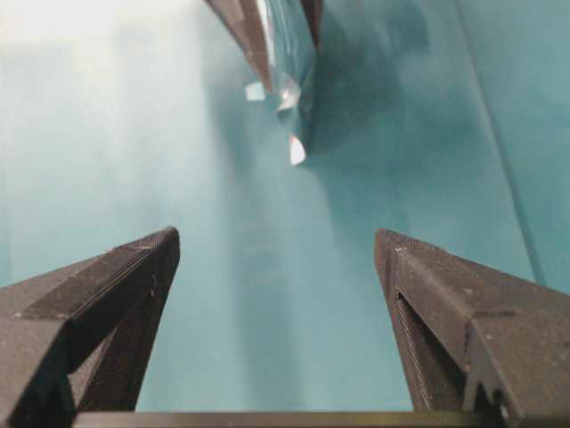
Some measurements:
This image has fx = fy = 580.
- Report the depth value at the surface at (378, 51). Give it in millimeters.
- 395 millimeters
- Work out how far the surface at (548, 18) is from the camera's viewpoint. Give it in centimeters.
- 39.1 centimeters
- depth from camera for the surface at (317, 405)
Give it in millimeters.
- 344 millimeters
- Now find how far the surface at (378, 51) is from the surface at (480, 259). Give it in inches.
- 6.1 inches
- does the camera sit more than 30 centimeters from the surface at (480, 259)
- yep
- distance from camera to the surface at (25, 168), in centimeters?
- 39.7 centimeters
